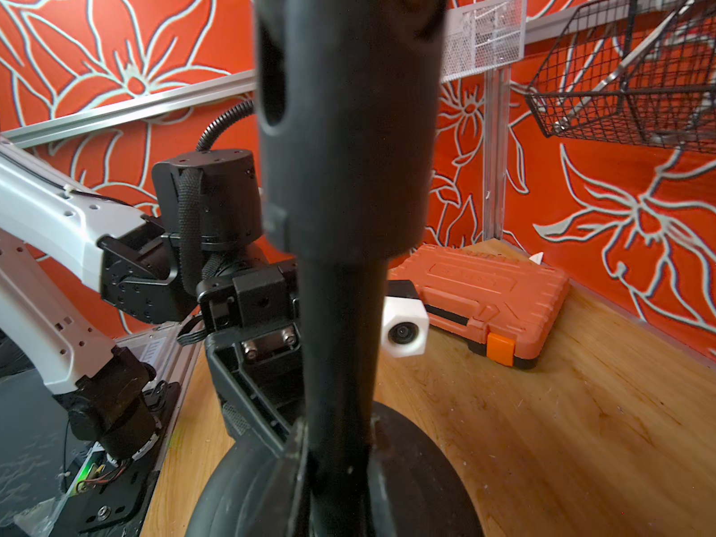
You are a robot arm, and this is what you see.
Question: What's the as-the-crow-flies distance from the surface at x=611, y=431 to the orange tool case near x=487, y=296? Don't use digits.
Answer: Twenty centimetres

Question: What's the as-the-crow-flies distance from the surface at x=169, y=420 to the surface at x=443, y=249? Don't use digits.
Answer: Fifty-seven centimetres

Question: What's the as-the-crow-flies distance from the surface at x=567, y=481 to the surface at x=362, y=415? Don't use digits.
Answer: Thirty-eight centimetres

